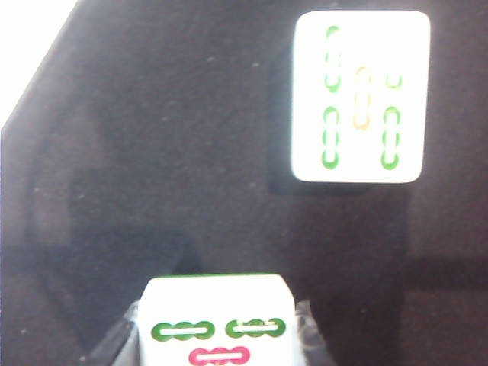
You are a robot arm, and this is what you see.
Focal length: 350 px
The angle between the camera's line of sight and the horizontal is 83°.
